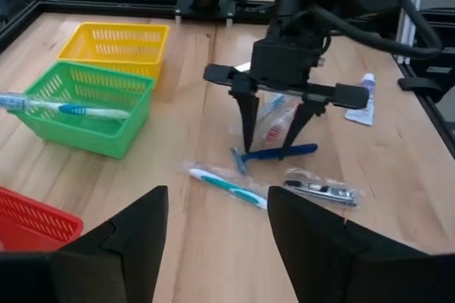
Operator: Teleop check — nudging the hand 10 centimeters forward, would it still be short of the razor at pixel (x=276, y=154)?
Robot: Yes.
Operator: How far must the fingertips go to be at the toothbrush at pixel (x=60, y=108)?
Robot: Right now, the toothbrush at pixel (x=60, y=108) is 305 millimeters from the gripper tips.
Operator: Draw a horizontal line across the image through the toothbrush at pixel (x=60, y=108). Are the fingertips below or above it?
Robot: The fingertips appear below the toothbrush at pixel (x=60, y=108) in the image.
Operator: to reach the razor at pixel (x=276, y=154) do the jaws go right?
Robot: Yes.
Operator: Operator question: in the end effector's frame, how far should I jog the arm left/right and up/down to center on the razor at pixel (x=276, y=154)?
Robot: The sideways and vertical offset from the gripper's axis to the razor at pixel (x=276, y=154) is 93 millimeters to the right and 66 millimeters down.
